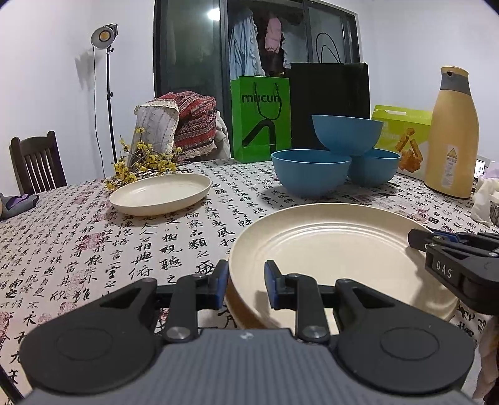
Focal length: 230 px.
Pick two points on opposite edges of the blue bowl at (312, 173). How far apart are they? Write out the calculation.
Physical size: about 12.3 cm
Edges: (275, 173), (347, 173)
Size in the image = 347 - 275 = 72 px
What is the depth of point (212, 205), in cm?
39.2
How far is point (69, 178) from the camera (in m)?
1.18
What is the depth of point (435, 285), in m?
0.15
